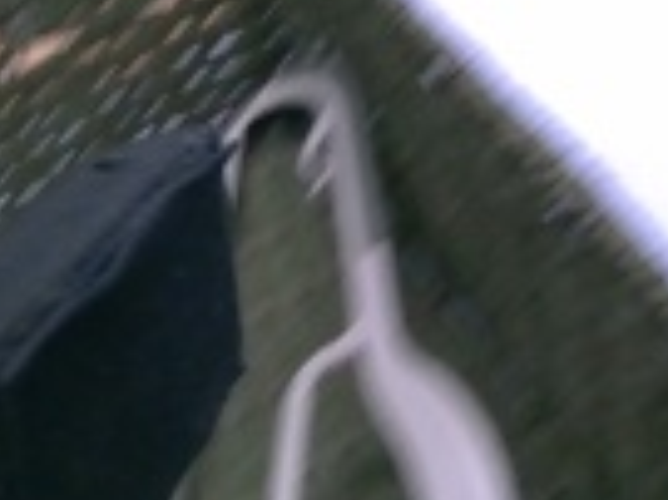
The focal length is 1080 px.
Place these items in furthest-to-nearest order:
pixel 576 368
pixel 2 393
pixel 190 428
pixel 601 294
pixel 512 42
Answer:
1. pixel 512 42
2. pixel 576 368
3. pixel 601 294
4. pixel 190 428
5. pixel 2 393

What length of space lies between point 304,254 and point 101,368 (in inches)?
10.83

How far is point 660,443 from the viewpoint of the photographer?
22.3cm

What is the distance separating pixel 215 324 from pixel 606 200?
0.376ft

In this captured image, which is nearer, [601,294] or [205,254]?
[205,254]

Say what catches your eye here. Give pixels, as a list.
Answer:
- white hanger [418,438]

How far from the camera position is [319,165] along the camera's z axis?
1.225 feet

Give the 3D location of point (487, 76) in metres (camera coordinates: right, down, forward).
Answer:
(0.032, -0.036, 0.221)

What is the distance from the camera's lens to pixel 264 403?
32.5cm

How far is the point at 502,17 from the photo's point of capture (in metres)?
0.419

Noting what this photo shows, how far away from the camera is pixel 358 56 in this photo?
0.298 meters

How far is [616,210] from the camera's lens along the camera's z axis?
19.2 cm

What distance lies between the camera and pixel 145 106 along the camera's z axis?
37.5cm

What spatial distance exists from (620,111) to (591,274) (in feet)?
0.578

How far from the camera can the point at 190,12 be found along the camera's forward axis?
35.9 centimetres

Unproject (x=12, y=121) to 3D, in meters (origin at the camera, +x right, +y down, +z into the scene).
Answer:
(-0.097, -0.041, 0.357)

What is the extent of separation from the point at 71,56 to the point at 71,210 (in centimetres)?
27.8

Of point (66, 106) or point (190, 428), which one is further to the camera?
point (66, 106)
